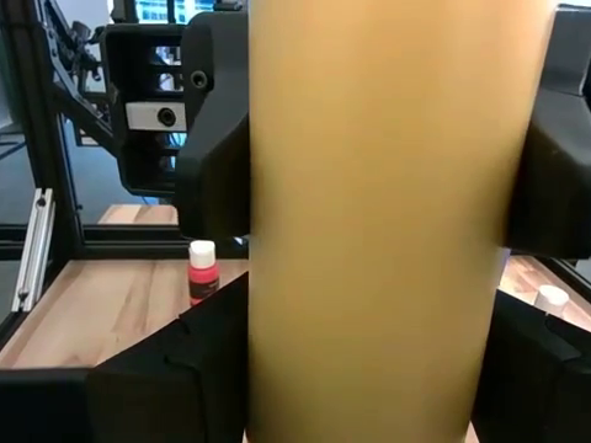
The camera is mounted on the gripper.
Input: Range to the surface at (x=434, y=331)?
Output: Around 6.3cm
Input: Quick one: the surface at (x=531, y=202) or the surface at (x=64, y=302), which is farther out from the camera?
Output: The surface at (x=64, y=302)
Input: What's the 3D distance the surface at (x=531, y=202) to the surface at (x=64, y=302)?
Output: Around 54.4cm
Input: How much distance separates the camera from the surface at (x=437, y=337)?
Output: Around 6.4cm
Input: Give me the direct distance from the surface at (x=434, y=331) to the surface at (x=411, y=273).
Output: Around 1.2cm
